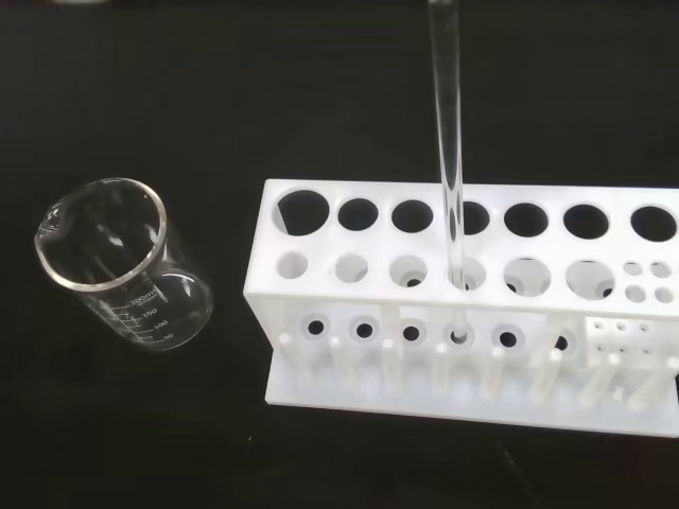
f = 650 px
Please identify which of the surface at [138, 252] and the surface at [544, 69] is nearest the camera. -> the surface at [138, 252]
Now determine: the surface at [620, 92] or the surface at [220, 428], which is farther from the camera? -> the surface at [620, 92]
What distance separates the surface at [230, 72] from the camera (centimeters)? -> 52.0 centimetres
From the camera, how far is the surface at [338, 293] (centimeters)? -> 31.5 centimetres
